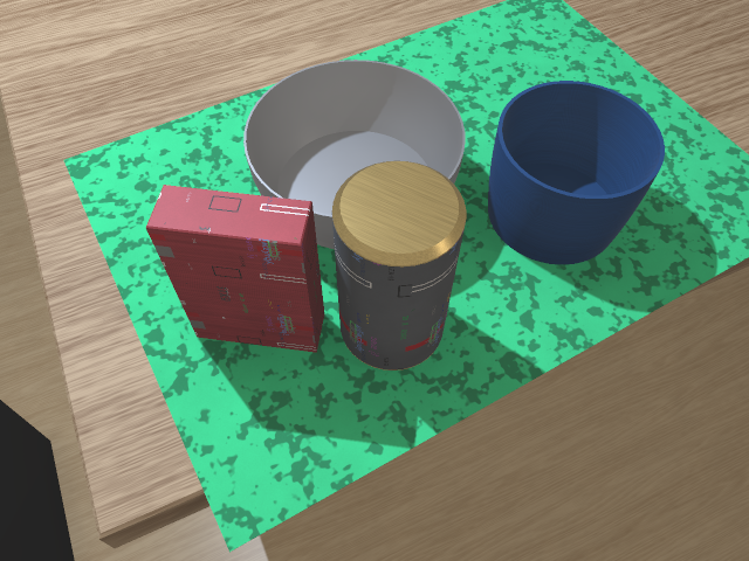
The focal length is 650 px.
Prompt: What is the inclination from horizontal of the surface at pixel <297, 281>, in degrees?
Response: 90°

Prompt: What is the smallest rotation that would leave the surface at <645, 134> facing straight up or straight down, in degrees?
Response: 89°

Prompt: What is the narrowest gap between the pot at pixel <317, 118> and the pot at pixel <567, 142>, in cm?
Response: 1.9 cm

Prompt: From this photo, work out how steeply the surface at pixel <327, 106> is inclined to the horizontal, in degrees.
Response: 71°

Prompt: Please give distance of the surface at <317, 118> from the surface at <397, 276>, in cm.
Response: 22.8 cm

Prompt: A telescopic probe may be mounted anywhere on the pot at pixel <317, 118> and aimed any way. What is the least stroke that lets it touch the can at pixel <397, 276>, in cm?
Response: 1.0 cm

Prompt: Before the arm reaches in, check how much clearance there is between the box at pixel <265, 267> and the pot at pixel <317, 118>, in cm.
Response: 3.4 cm

